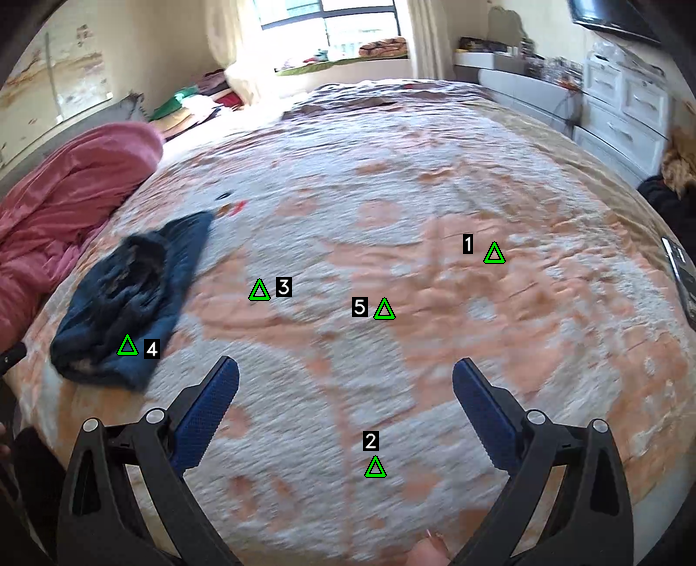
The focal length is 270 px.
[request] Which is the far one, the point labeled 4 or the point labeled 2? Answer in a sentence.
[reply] Of the two, the point labeled 4 and the point labeled 2, the farther is the point labeled 4.
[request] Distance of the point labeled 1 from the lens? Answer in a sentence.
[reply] In this image, the depth of the point labeled 1 is roughly 19.6 cm.
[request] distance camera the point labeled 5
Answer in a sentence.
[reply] In this image, the depth of the point labeled 5 is roughly 17.9 cm.
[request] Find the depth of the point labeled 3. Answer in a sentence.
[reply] By my estimate, the point labeled 3 is 21.6 cm from the camera.
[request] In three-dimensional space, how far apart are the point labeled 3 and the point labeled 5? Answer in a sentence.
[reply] The real-world distance between the point labeled 3 and the point labeled 5 is approximately 10.6 cm.
